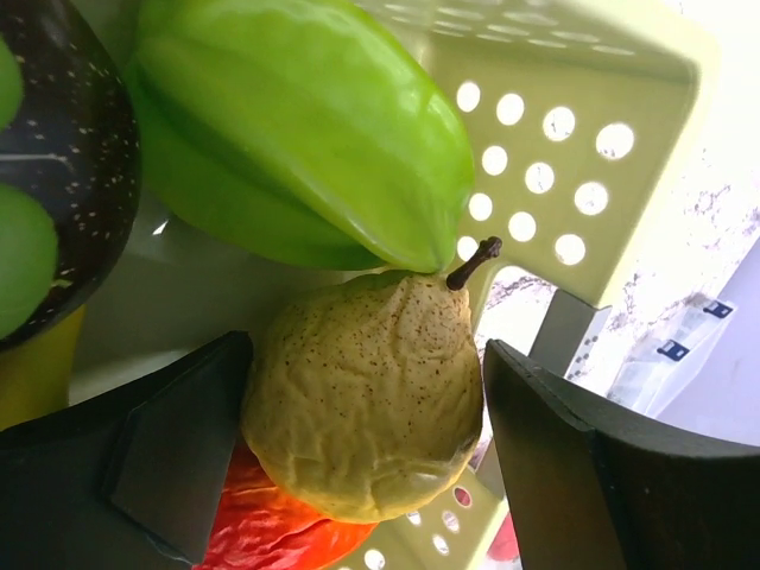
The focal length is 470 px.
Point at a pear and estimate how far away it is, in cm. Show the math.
Pixel: (362, 415)
Edges: (350, 522), (376, 273)
Size in pixels = sqrt((376 - 350)^2 + (522 - 273)^2) = 250 px
Physical size ≈ 6.2 cm
Depth = focal length * physical size / size in pixels = 470 * 6.2 / 250 = 11.7 cm
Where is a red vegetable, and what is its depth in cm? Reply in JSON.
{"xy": [265, 529], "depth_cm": 13.4}
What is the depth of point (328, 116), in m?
0.09
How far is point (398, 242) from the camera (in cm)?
10.2
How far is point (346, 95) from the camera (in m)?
0.09
